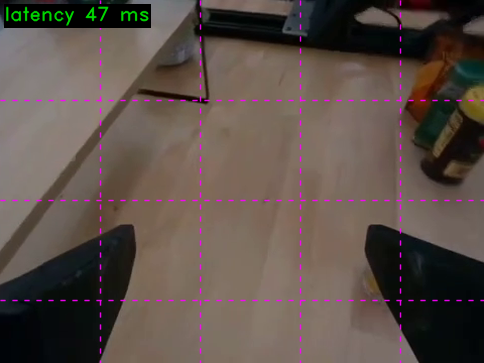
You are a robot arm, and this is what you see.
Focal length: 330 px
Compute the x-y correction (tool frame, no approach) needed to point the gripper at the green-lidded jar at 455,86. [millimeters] right by 246mm / up by 36mm
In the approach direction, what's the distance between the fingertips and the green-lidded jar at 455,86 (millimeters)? 277mm
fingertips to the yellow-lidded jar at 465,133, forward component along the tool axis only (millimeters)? 238mm
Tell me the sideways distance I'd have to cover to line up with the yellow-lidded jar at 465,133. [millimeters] right by 241mm
